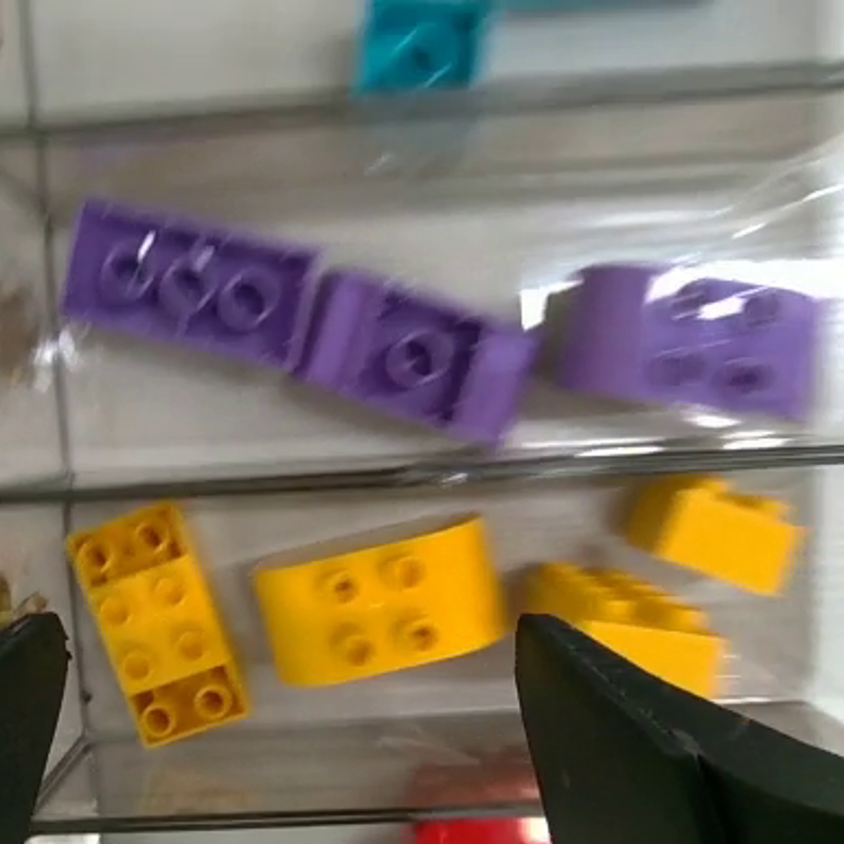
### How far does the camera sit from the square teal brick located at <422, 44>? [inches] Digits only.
8.6

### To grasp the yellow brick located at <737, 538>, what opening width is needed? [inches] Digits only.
0.9

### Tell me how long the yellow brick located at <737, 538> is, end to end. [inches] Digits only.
1.7

